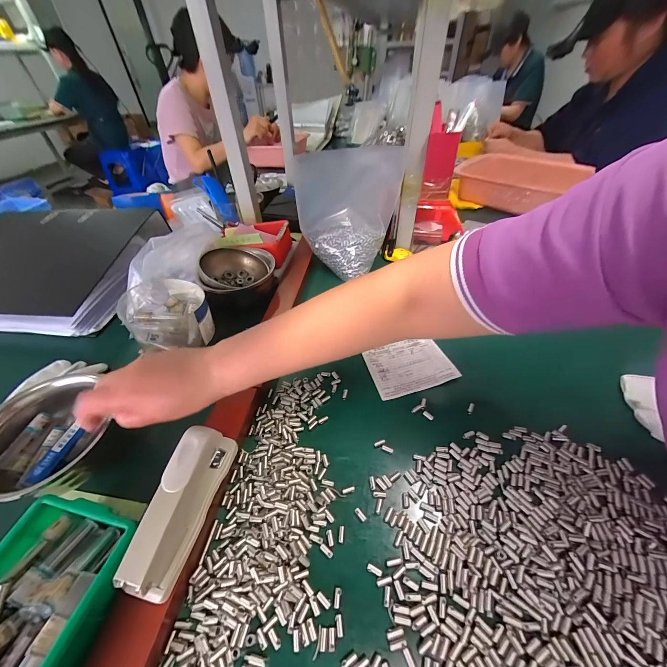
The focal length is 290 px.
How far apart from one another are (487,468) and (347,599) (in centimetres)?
17.7

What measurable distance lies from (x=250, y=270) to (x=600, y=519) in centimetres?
54.4

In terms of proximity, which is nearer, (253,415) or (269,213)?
(253,415)

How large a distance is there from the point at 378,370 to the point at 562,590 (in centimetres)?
25.5

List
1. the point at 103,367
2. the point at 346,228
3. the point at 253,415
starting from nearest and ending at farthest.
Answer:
the point at 253,415 < the point at 103,367 < the point at 346,228

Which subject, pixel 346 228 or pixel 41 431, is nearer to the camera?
pixel 41 431

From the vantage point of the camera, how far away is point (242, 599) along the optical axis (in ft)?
0.731

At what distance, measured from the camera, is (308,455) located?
1.020 ft

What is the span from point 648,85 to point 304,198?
0.970 meters

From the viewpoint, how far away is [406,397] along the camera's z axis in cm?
36.3

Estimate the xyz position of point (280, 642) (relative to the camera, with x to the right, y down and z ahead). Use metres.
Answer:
(-0.040, 0.231, 0.213)

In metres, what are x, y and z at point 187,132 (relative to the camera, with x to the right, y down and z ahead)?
(-0.556, -0.766, 1.088)

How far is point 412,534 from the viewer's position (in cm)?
25.9

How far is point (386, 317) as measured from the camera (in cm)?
27.0

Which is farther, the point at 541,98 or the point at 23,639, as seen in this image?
the point at 541,98

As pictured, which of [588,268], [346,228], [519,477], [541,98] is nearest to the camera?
[588,268]

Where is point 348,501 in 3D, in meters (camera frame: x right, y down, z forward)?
(0.014, 0.165, 0.281)

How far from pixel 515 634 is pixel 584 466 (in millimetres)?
171

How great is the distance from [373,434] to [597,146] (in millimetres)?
1070

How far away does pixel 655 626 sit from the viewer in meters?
0.210

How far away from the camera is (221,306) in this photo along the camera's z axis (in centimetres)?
45.2

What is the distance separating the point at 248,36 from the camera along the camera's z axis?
114.1 cm

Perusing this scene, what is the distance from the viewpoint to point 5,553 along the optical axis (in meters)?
0.223
